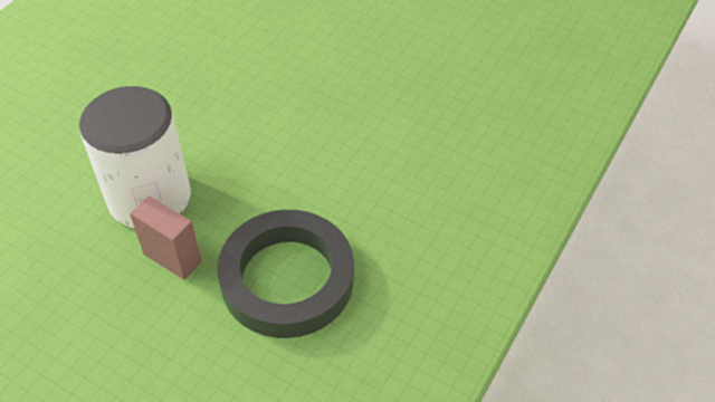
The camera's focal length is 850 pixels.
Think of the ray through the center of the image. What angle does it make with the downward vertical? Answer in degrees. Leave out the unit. 38
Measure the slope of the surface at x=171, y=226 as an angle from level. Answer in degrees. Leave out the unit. 0
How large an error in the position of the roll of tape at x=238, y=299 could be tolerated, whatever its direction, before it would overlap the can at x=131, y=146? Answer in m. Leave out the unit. 0.06
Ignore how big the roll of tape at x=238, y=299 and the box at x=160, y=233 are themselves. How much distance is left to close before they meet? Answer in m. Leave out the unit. 0.02
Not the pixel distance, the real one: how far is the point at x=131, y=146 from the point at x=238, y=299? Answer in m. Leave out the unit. 0.15
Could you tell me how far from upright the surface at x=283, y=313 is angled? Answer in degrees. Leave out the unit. 90
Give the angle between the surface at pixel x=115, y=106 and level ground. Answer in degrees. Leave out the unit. 0
